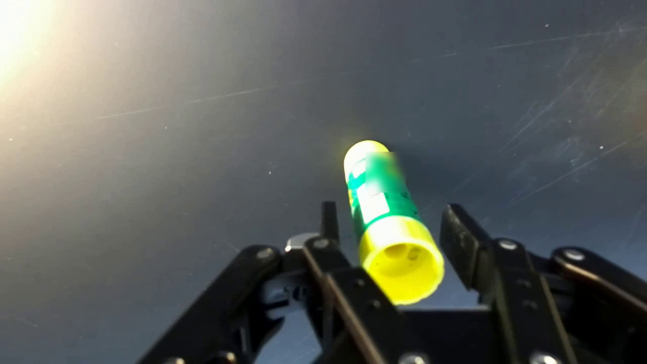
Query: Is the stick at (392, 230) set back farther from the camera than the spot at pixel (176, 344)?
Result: yes
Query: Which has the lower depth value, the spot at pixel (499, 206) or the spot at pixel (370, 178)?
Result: the spot at pixel (370, 178)
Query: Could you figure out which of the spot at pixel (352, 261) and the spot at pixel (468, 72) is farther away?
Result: the spot at pixel (352, 261)
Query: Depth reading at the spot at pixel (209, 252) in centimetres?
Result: 27.0 cm
